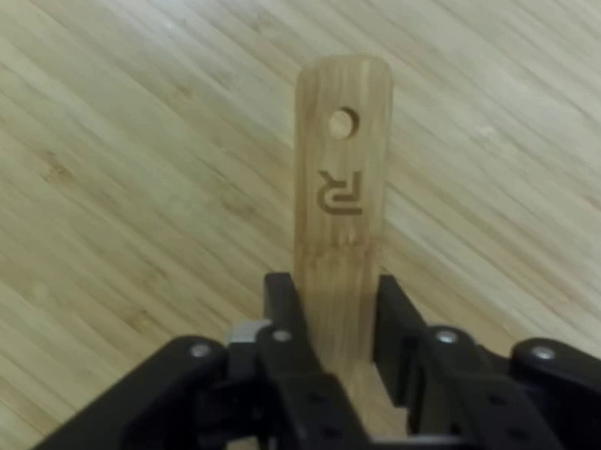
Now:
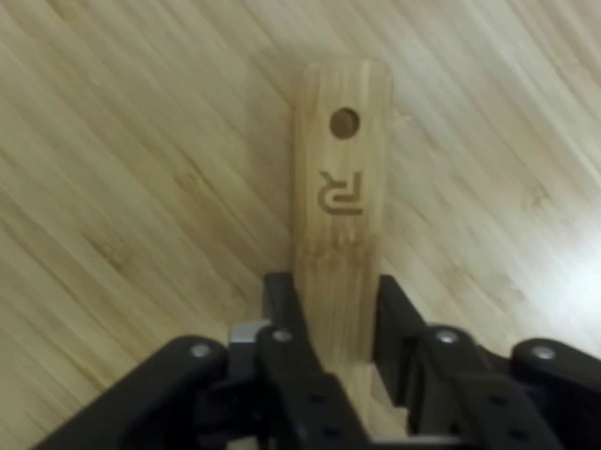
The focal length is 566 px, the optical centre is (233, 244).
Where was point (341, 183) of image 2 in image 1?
moved
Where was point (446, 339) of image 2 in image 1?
on the gripper
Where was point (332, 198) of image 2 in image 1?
moved
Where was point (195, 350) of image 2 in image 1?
on the gripper
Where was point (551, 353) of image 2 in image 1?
on the gripper
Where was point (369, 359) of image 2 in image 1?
on the gripper
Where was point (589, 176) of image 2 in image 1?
hidden
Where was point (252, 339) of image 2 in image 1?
on the gripper
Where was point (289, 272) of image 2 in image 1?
on the gripper
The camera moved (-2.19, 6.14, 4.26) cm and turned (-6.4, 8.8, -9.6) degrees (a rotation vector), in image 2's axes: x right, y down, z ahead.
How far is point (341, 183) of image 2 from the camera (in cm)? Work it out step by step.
Match in image 1: it moved, so can't triangulate
Depth ≈ 14.5 cm
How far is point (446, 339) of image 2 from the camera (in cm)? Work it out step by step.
Match in image 1: it moves with the camera, so can't triangulate
Depth ≈ 12.6 cm
